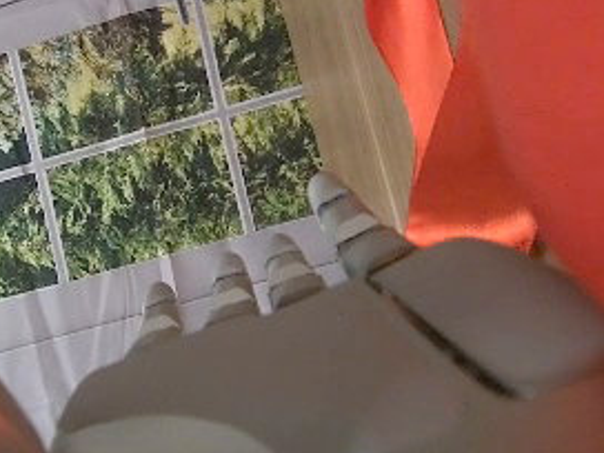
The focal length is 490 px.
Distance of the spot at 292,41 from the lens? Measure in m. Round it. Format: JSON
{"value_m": 0.51}
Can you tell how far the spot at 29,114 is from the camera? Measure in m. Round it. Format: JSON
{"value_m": 0.45}
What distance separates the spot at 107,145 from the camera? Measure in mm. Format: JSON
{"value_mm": 474}
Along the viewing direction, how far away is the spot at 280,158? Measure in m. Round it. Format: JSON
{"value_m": 0.52}
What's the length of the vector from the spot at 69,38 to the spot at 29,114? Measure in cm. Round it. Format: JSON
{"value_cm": 8}
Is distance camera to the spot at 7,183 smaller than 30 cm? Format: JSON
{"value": false}
